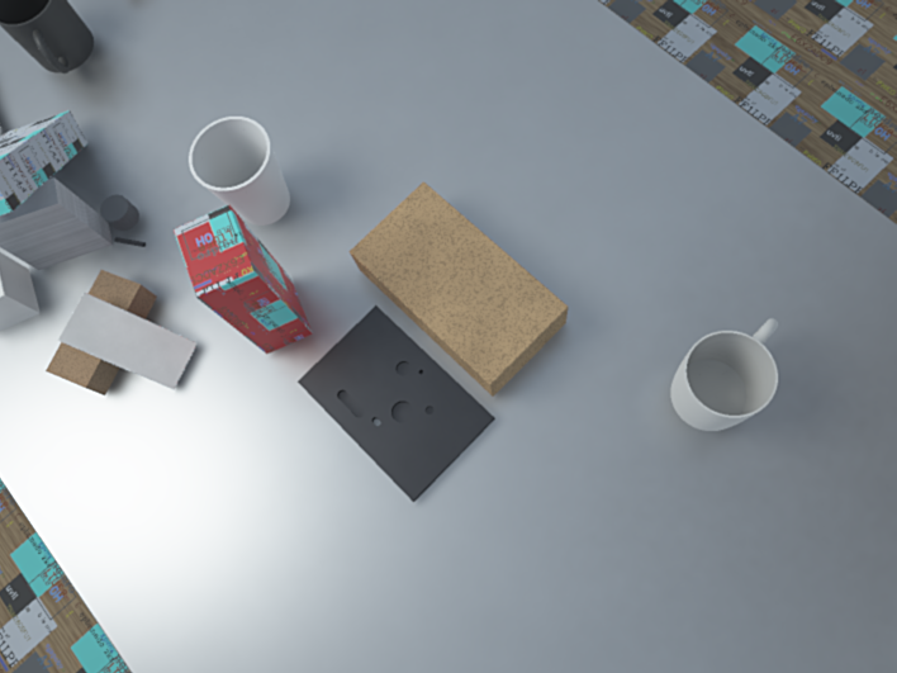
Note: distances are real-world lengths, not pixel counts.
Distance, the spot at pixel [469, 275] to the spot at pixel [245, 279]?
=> 21.8 cm.
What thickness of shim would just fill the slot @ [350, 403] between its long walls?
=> 1.0 cm.
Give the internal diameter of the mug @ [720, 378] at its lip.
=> 7.4 cm.
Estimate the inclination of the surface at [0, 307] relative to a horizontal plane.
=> 90 deg.
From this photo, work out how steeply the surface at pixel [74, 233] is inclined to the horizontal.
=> 90 deg.
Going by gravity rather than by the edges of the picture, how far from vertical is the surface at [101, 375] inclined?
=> 0 deg.
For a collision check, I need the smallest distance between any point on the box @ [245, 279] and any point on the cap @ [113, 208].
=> 16.8 cm.
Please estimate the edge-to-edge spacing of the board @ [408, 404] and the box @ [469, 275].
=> 1.5 cm.
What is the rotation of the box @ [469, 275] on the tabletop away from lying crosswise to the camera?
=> 45 deg.
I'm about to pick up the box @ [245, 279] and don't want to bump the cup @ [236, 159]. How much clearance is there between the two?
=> 5.9 cm.
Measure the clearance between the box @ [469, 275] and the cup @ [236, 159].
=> 10.8 cm.
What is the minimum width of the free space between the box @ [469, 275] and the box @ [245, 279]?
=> 7.2 cm.
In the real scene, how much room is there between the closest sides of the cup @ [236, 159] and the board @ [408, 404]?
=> 15.6 cm.
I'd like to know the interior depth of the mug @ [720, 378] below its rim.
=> 7.9 cm.
